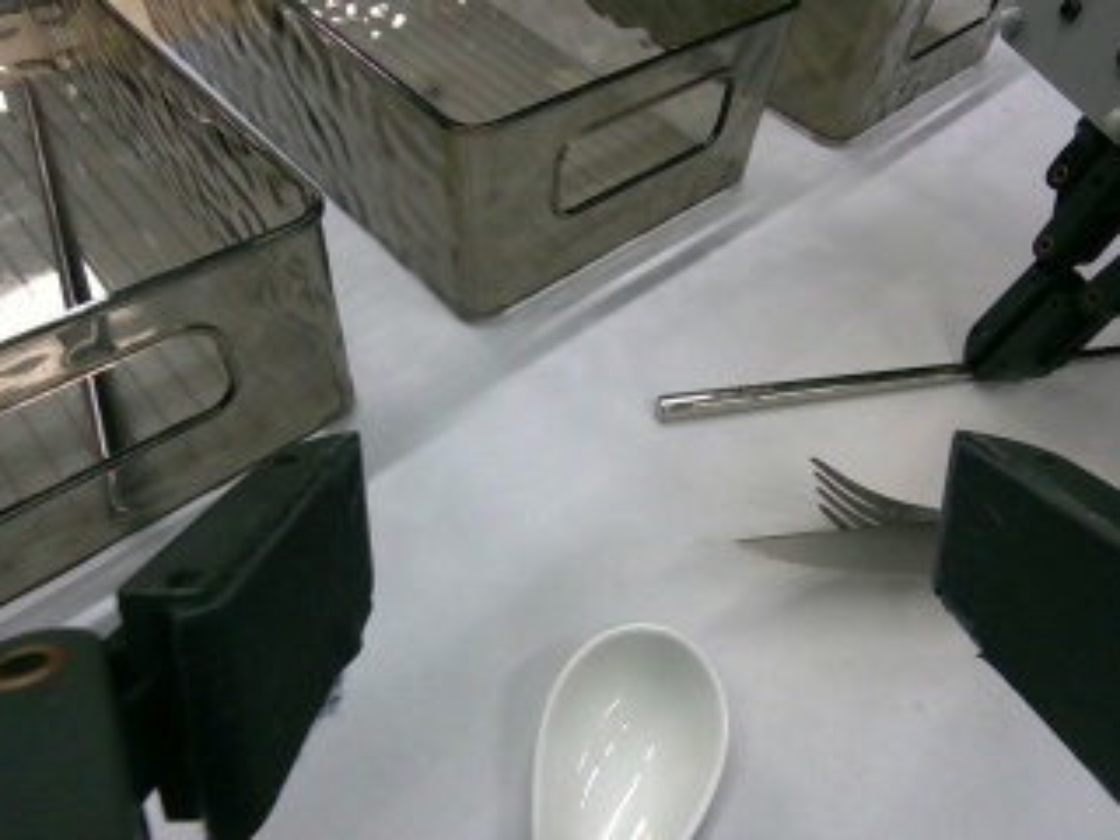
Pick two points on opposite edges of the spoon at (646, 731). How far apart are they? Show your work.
True span ≈ 4.4 cm
Opposite edges: (540, 731), (726, 731)
Span in pixels = 726 - 540 = 186 px
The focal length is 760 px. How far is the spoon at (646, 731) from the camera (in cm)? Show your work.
Distance from the camera = focal length · true span / span in pixels = 760 · 4.4 / 186 = 18.0 cm
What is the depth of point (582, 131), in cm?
23.2
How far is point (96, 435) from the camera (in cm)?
22.1
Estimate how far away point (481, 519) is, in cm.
22.0
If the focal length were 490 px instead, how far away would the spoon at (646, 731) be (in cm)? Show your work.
Distance from the camera = focal length · true span / span in pixels = 490 · 4.4 / 186 = 11.6 cm
